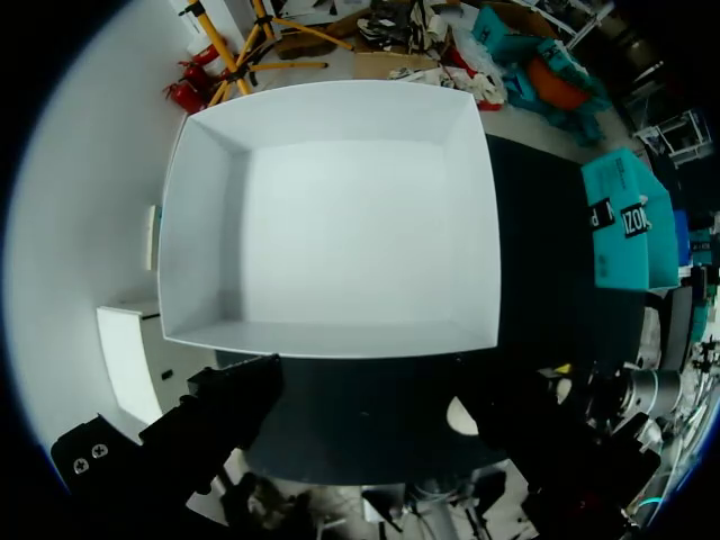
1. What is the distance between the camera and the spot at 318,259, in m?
That's 0.341m.
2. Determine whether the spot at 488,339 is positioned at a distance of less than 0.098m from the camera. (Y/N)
N
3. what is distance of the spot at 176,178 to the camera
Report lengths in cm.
The spot at 176,178 sits about 20.9cm away.
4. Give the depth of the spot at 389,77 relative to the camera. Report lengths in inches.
That's 37.9in.
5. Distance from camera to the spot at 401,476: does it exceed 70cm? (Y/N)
N
